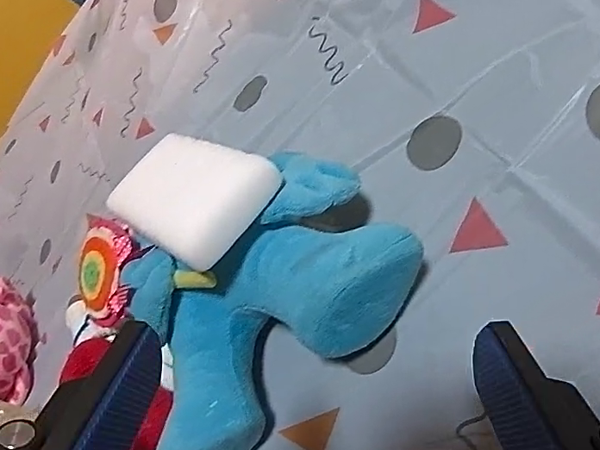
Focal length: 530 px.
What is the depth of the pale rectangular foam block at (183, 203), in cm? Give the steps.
Physical size ≈ 5.6 cm
Endpoints: (152, 241), (230, 148)
Size in pixels = √((230 - 152)² + (241 - 148)²) = 121 px
Distance from the camera = focal length × physical size / size in pixels = 530 × 5.6 / 121 = 24.5 cm
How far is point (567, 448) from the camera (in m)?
0.069
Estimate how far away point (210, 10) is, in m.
0.432
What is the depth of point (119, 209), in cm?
26.3
